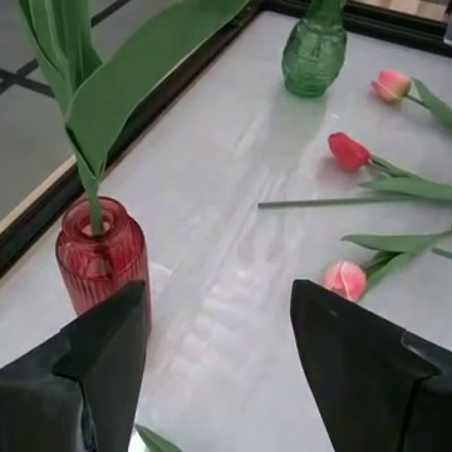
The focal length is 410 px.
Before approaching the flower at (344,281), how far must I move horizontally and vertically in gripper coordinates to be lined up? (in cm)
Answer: right 11 centimetres; down 9 centimetres
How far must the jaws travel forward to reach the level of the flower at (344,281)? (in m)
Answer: 0.18 metres
